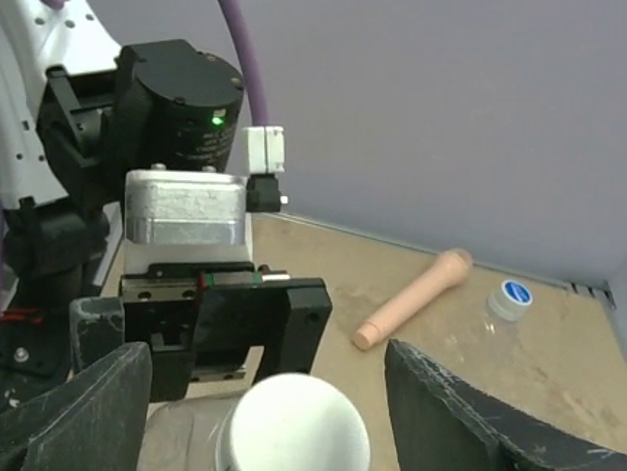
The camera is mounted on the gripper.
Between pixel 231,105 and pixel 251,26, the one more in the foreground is pixel 231,105.
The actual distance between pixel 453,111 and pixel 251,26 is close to 278 mm.
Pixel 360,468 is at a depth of 145 mm.
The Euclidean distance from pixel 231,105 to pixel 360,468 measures 187 mm.
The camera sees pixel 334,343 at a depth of 675 mm.
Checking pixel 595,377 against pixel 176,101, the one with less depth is pixel 176,101.
